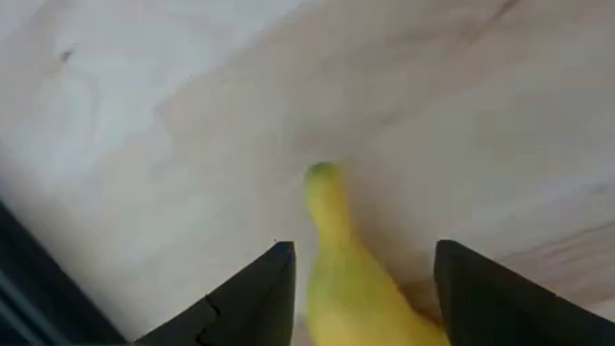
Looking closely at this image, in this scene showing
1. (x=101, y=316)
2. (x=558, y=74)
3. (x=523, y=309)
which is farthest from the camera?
(x=101, y=316)

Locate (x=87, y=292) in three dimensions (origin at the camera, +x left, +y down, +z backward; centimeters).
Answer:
(10.0, 5.4, -20.2)

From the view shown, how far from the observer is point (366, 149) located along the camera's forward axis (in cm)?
14.3

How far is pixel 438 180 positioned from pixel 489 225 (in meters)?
0.023

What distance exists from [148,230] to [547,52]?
0.504 ft

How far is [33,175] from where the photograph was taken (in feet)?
0.593

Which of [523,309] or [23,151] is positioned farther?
[23,151]

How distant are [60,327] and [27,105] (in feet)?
0.318

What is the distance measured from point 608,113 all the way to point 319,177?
85 mm

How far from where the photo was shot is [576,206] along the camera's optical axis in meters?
0.134

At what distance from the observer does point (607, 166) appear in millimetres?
127

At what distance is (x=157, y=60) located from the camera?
148 mm

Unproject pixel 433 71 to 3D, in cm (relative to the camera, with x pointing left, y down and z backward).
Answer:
(-3.7, -3.0, -12.8)

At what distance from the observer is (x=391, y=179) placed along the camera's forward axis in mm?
145

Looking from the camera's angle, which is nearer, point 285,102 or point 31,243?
point 285,102

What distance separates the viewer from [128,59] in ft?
0.492

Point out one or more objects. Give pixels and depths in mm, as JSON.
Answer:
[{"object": "banana", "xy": [363, 307], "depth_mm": 133}]

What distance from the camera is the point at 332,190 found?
13.1 cm
